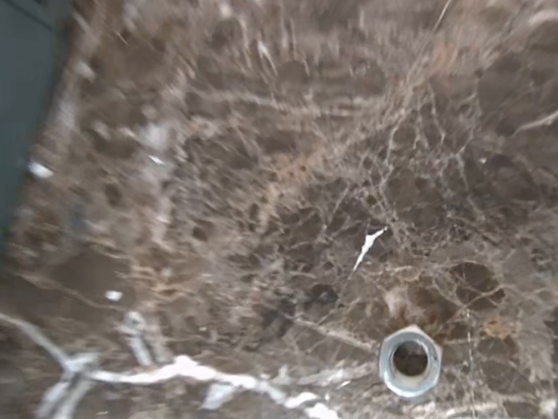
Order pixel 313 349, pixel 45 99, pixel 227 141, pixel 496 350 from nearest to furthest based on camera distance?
pixel 496 350 < pixel 313 349 < pixel 227 141 < pixel 45 99

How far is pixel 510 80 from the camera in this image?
0.479 ft

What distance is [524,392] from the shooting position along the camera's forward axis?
5.17 inches

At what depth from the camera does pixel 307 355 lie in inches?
6.32

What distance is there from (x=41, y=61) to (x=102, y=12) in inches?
1.15

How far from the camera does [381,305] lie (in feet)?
0.50

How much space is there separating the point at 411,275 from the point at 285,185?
5.7 centimetres

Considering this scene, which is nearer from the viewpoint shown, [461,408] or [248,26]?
[461,408]

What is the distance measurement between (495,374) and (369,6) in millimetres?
133

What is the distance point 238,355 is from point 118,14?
0.14m

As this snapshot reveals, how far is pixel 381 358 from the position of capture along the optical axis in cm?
14.1

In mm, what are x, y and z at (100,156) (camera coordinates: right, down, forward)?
(-67, -18, 200)

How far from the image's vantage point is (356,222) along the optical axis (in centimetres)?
16.0

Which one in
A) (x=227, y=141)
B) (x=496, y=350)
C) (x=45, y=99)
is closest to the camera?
(x=496, y=350)

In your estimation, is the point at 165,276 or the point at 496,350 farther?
the point at 165,276

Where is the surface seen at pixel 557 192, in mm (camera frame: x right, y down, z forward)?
(96, -6, 135)

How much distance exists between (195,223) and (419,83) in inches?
3.85

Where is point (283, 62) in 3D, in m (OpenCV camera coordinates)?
(0.004, -0.051, 0.177)

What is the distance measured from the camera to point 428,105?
155mm

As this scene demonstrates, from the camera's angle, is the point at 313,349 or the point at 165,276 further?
the point at 165,276

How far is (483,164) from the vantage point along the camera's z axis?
0.15 meters

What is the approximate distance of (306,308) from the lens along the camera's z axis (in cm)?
16.3

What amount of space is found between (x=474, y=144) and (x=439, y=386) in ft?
0.27
